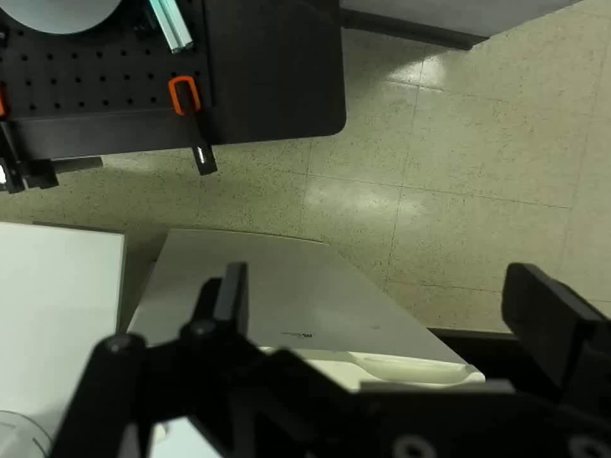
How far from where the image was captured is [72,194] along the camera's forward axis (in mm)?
1217

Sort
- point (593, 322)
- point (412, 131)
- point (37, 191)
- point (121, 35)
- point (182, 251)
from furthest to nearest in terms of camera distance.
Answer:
point (412, 131) → point (37, 191) → point (182, 251) → point (121, 35) → point (593, 322)

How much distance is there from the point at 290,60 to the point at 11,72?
0.987 ft

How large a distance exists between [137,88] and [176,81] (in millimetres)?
48

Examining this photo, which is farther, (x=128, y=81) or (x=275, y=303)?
(x=275, y=303)

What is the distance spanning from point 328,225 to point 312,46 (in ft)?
2.713

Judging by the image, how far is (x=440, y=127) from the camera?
1359 mm

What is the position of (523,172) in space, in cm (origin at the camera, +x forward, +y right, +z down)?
(142.3, 65.1, -16.9)

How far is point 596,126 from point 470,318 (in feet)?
2.273

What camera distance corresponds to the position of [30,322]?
640 mm

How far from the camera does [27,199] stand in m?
1.200

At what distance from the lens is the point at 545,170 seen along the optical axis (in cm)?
143.5

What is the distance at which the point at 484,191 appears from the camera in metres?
1.409

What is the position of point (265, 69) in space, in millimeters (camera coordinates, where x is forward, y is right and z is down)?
(535, -47, -183)

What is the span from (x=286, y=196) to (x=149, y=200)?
375mm

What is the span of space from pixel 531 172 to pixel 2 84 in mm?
1374

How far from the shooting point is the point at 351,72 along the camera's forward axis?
129.4cm

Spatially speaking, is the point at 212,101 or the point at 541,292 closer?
the point at 541,292

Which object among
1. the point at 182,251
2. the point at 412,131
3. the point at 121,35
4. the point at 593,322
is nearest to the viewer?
the point at 593,322

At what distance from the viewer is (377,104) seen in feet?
4.326

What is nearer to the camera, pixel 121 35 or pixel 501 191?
pixel 121 35

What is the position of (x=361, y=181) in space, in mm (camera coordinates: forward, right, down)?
(1341, 158, -136)

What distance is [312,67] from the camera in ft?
1.786
